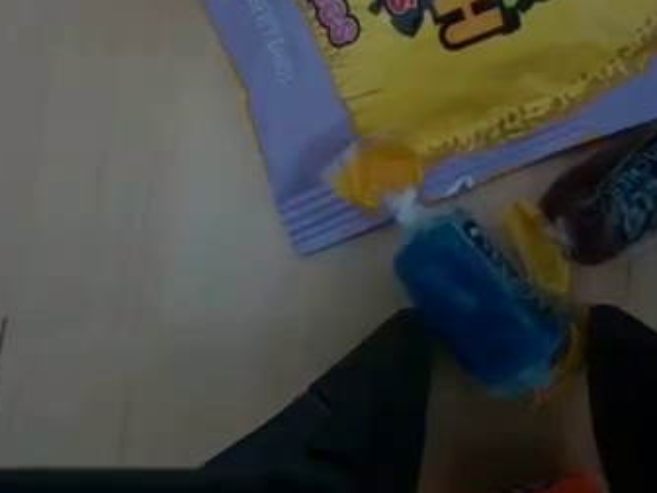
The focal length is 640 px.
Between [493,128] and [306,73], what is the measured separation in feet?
0.11

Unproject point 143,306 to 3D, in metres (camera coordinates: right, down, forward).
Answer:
(-0.030, 0.010, 0.112)

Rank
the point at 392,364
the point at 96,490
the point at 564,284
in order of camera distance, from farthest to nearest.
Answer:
1. the point at 564,284
2. the point at 392,364
3. the point at 96,490

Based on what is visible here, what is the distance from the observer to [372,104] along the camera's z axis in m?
0.10

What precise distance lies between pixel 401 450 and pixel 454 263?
3.0cm

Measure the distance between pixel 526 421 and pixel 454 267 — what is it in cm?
3.1

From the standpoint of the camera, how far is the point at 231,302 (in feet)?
0.36

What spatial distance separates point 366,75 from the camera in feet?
0.33

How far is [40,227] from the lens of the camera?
11.4 centimetres

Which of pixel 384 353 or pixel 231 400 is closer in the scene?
pixel 384 353

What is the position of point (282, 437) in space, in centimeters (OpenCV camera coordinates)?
(-0.4, 1.9, 6.6)

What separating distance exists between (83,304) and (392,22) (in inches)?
2.69

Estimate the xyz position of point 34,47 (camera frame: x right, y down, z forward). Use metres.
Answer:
(-0.049, -0.034, 0.116)

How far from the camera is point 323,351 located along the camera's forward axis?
109 mm

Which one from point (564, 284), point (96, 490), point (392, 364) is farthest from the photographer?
point (564, 284)

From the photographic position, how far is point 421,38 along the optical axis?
3.90 inches

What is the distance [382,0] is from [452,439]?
0.07 m

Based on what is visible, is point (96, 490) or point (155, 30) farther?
point (155, 30)

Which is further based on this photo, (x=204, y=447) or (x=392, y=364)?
(x=204, y=447)

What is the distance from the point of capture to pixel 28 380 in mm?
113

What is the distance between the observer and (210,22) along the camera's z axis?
0.347 feet

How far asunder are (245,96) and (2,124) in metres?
0.04

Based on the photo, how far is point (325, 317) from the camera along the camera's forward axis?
0.358 feet
